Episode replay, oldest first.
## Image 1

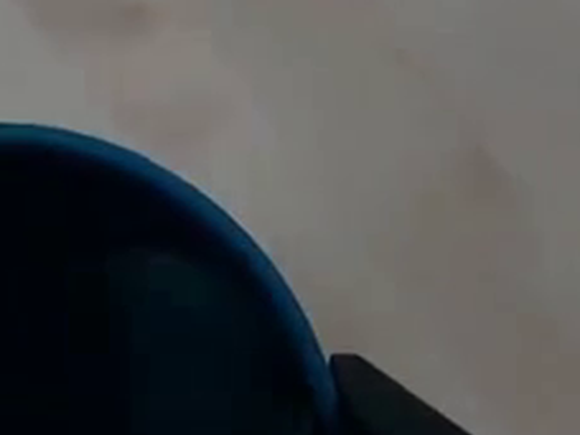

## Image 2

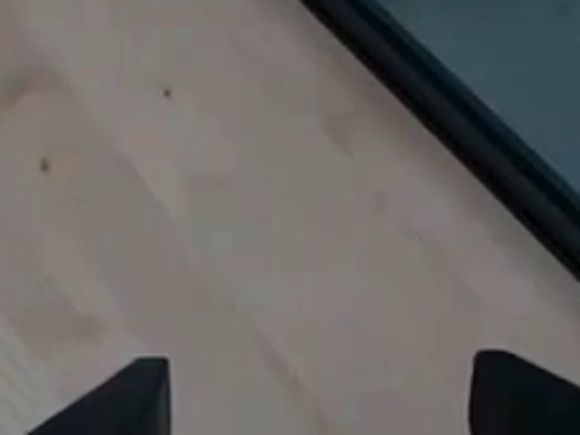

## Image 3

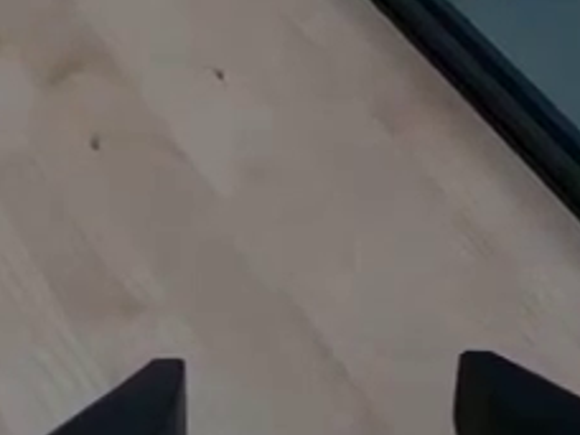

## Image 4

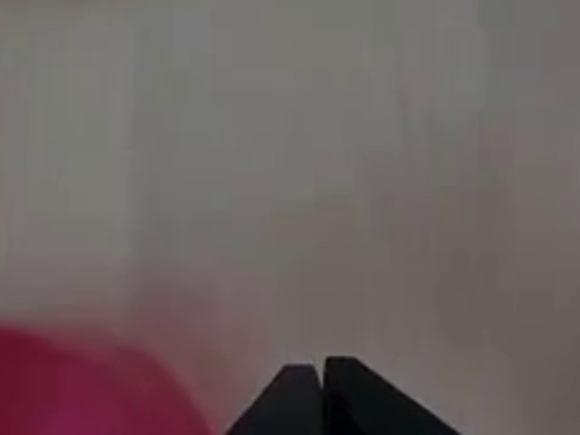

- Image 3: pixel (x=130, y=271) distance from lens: 14.2 inches
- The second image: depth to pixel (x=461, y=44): 60.9 inches
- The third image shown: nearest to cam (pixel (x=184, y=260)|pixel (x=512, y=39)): Pixel (x=184, y=260)
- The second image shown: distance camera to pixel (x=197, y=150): 15.5 inches
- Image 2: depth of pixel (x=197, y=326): 13.8 inches
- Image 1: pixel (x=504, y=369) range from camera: 9.1 inches
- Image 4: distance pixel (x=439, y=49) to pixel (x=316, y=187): 1.7 inches
